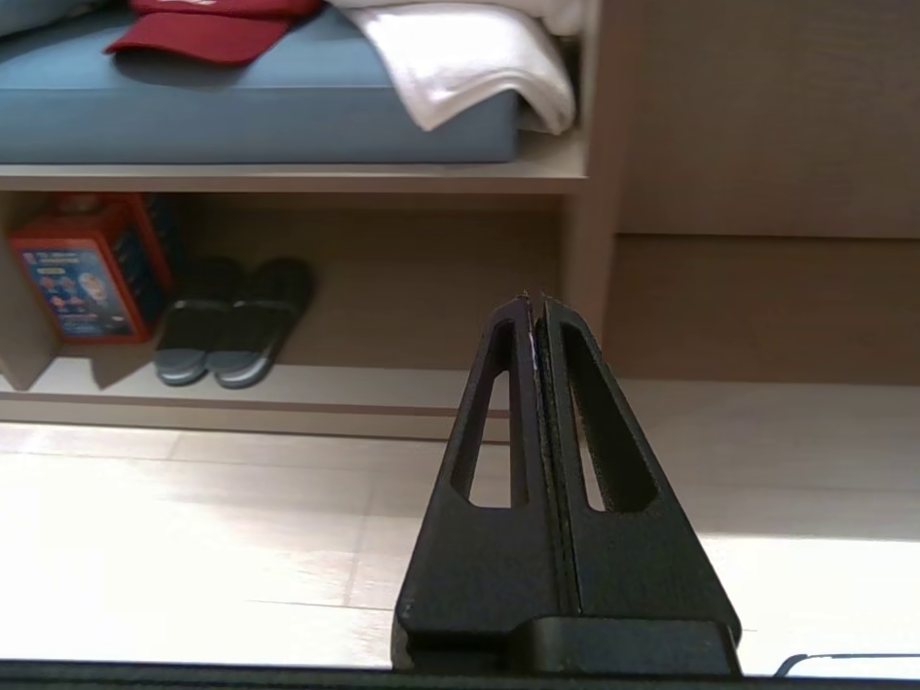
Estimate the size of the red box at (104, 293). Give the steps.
Physical size ≈ 20.8 cm
Edges: (63, 211), (129, 341)
Apparent size = √((129 - 63)² + (341 - 211)²) = 146 px
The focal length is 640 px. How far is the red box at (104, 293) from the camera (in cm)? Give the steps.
Depth = focal length × physical size / apparent size = 640 × 20.8 / 146 = 91.2 cm
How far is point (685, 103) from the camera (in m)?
1.085
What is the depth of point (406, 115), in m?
0.618
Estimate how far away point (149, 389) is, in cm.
92.7
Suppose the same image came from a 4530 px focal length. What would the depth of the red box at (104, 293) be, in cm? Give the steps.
Depth = focal length × physical size / apparent size = 4530 × 20.8 / 146 = 645.4 cm
